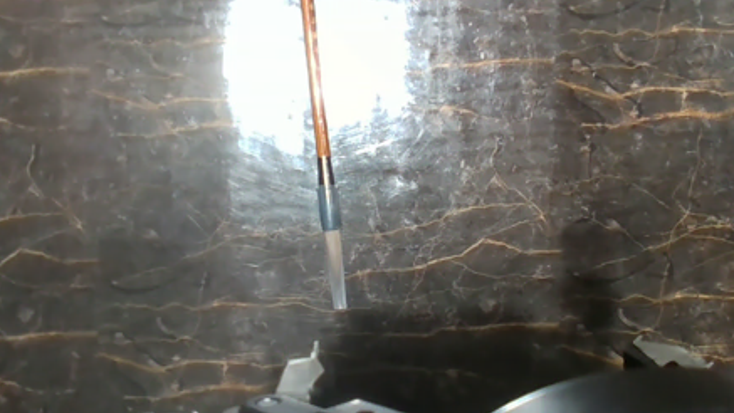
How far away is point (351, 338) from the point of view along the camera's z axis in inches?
16.87

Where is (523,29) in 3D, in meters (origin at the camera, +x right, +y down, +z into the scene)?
(0.087, -0.098, 0.424)

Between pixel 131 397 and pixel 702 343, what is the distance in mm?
321

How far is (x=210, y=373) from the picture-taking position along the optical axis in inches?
16.82

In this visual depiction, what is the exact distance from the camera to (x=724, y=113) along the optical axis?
16.89 inches

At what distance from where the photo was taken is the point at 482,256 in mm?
429

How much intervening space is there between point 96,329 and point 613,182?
301mm

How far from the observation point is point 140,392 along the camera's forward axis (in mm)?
427

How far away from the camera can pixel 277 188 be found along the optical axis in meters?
0.423

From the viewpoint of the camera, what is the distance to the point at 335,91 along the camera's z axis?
1.385 ft

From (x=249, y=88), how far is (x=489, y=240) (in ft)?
0.522

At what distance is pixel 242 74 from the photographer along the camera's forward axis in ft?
1.378

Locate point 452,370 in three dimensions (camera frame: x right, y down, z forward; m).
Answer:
(0.048, 0.092, 0.431)

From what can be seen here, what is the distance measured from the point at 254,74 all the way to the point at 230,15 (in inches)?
1.38

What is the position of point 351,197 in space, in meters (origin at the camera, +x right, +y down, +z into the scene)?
(-0.008, -0.005, 0.425)

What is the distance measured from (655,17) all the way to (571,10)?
0.046 metres

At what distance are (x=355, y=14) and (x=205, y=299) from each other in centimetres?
18.0

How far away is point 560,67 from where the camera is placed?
42.5 cm
